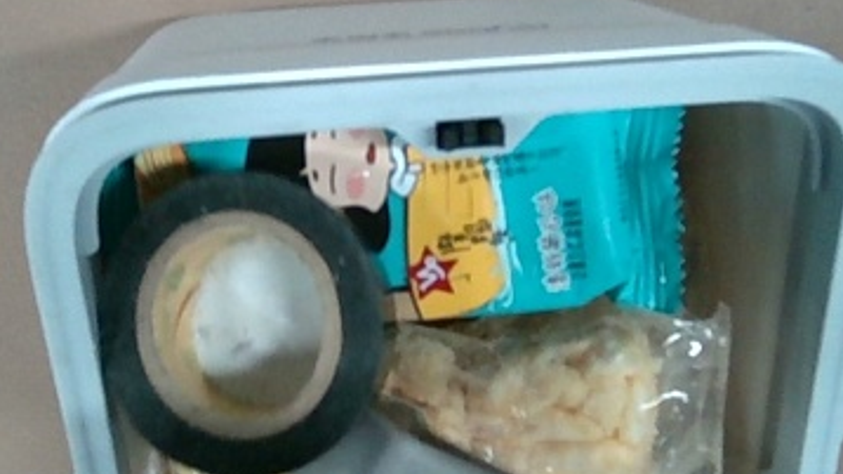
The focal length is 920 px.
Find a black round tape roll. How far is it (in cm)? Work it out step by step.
Location: (241, 288)
Edges: (107, 325), (380, 325)
Apparent span = 380 - 107 = 273 px
Physical span: about 4.7 cm
Depth = focal length * physical span / apparent span = 920 * 4.7 / 273 = 15.8 cm
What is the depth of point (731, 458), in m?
0.20
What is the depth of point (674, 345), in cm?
17.7
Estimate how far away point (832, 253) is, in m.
0.16
